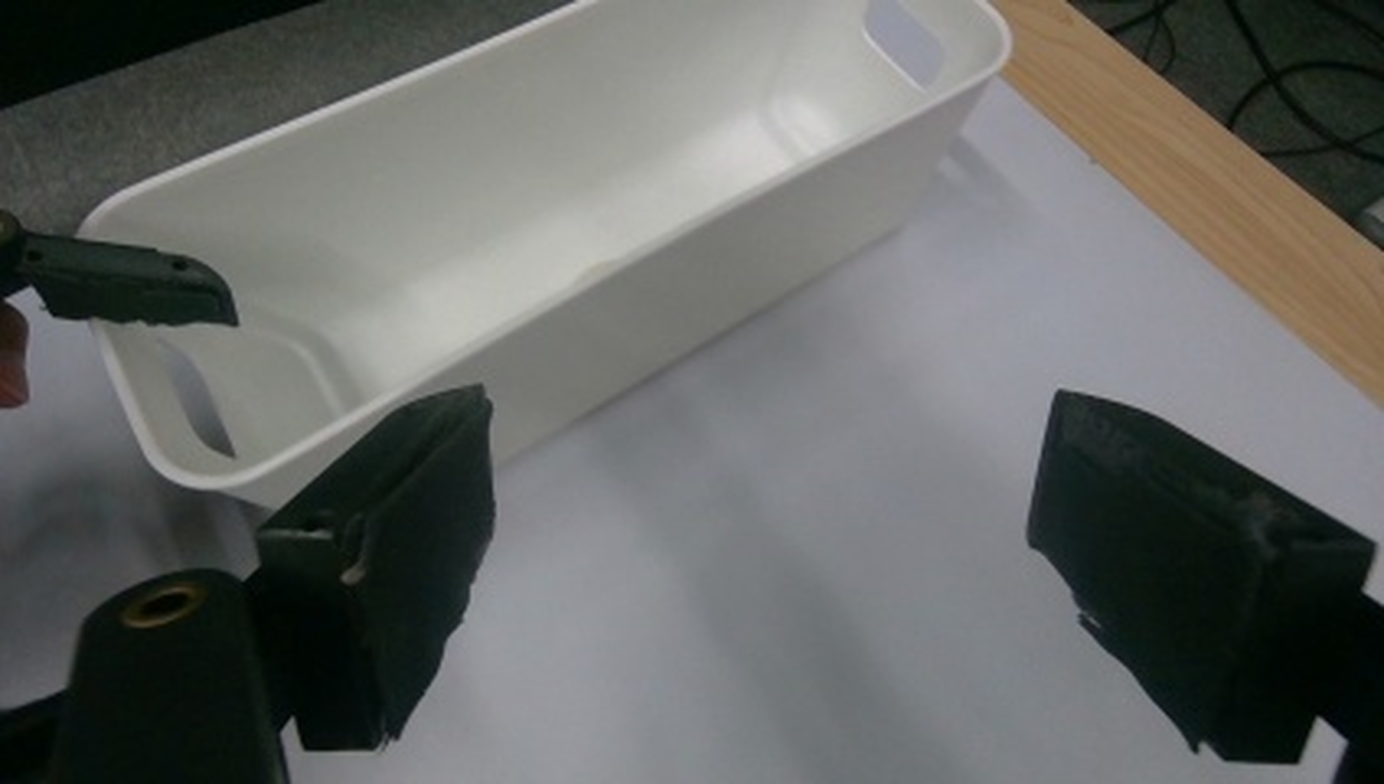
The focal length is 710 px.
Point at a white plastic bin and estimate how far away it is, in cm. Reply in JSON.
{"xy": [507, 227], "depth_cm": 29.4}
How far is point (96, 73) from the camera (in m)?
1.094
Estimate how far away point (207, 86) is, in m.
1.208
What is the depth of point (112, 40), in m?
1.074
